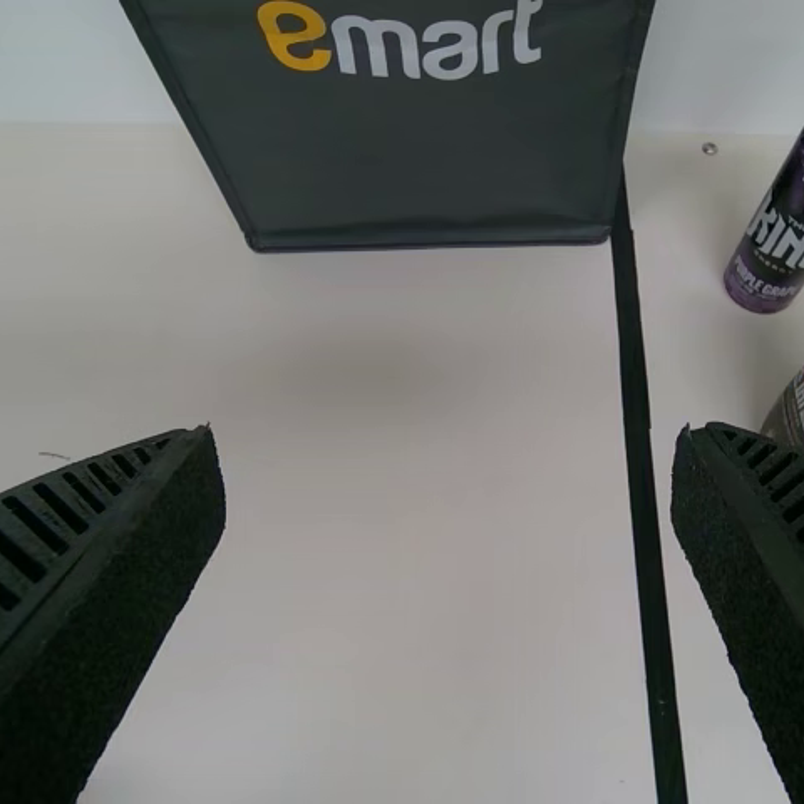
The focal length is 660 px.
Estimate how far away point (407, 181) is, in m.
0.46
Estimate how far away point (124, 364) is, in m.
0.48
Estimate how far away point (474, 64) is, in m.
0.36
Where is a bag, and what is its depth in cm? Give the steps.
Position in the image: (354, 124)
Edges: (186, 125), (627, 125)
Size in the image = 627 − 186 = 441 px
Real size ≈ 28.1 cm
Depth = focal length × real size / size in the image = 660 × 28.1 / 441 = 42.1 cm
